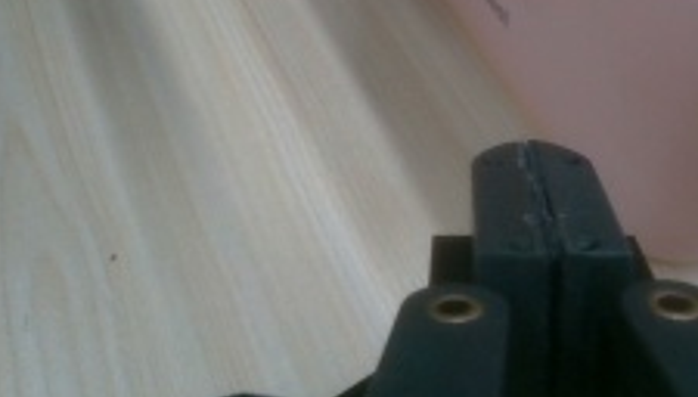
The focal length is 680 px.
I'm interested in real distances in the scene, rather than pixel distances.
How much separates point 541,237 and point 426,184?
0.411 feet

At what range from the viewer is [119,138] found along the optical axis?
22.5 centimetres

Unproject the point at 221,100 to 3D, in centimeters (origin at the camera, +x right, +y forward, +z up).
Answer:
(-4.0, 22.7, 3.2)

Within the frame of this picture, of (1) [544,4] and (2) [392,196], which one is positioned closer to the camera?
(1) [544,4]

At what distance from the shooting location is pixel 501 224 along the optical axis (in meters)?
0.082

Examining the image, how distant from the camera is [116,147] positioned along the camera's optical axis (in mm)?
224

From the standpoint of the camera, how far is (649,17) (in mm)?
121

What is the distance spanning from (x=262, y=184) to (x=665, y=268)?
12.1cm

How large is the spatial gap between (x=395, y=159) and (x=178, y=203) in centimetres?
6.5

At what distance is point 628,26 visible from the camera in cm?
12.9

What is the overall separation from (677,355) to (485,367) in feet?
0.059

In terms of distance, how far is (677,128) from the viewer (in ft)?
0.439

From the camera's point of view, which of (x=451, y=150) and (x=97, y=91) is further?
(x=97, y=91)

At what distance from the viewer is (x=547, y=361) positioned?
0.078m

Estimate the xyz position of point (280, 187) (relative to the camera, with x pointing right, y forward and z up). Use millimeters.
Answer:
(-19, 209, 4)

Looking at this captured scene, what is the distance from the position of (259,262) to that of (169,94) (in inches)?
2.71

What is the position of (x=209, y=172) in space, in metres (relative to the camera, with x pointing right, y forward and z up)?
(-0.041, 0.215, 0.008)

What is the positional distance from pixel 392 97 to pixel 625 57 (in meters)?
0.094

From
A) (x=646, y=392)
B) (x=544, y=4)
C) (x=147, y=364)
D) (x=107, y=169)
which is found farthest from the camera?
(x=107, y=169)

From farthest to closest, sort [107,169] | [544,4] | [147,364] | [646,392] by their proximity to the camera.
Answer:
1. [107,169]
2. [147,364]
3. [544,4]
4. [646,392]

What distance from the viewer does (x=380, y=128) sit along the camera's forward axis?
214 mm

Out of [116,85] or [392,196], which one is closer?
[392,196]

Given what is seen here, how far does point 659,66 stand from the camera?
4.99 inches
